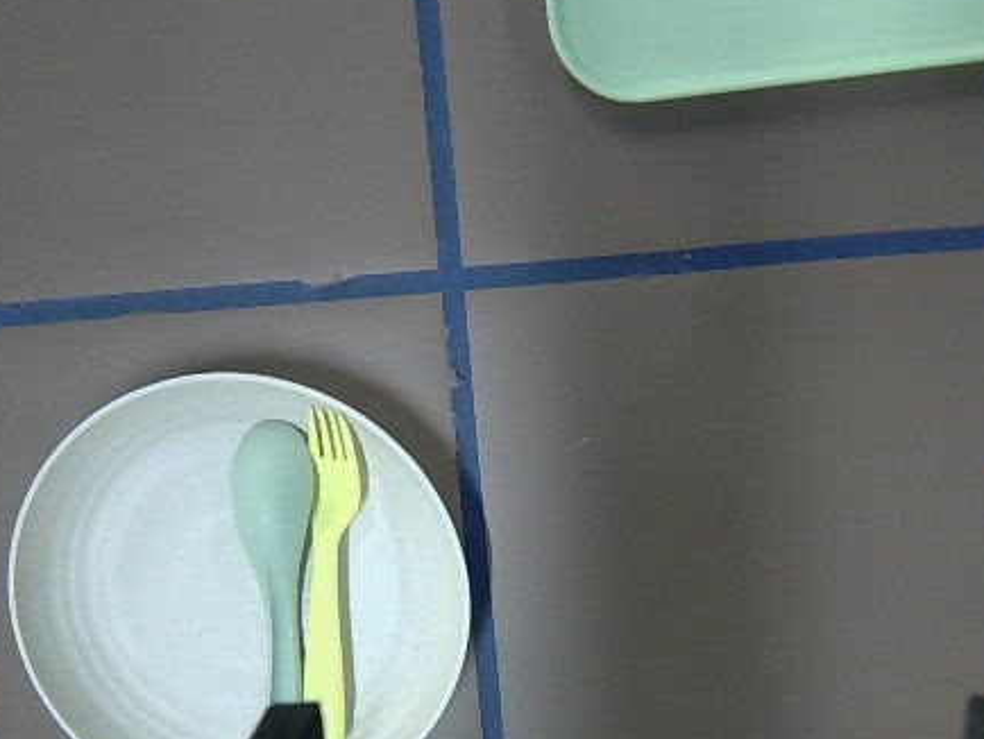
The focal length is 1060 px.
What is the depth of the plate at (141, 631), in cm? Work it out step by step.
Physical size ≈ 19.9 cm
Edge pixels: (9, 604), (466, 573)
Apparent size = √((466 - 9)² + (604 - 573)²) = 458 px
Distance = focal length · physical size / apparent size = 1060 · 19.9 / 458 = 46.1 cm
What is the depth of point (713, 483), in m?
0.469
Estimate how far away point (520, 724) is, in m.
0.494
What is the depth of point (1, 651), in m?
0.490
